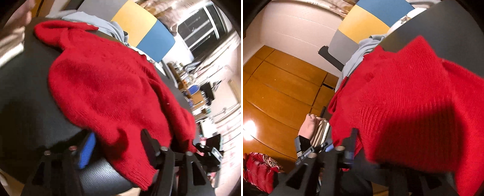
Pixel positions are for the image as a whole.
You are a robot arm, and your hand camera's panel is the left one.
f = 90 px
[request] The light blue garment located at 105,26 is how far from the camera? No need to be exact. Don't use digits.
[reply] Fifty-one centimetres
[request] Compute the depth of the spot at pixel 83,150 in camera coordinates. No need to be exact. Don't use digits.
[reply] Seven centimetres
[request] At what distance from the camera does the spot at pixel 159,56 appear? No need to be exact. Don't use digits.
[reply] Ninety-four centimetres
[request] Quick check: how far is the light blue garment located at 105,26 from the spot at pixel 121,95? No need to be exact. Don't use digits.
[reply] Sixty-nine centimetres
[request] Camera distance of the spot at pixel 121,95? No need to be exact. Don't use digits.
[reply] Sixteen centimetres
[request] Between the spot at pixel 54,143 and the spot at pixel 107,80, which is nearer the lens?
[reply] The spot at pixel 54,143
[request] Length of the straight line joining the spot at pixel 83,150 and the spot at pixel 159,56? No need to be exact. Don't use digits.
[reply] One hundred nineteen centimetres
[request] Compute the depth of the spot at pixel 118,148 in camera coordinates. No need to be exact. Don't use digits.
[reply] Twelve centimetres
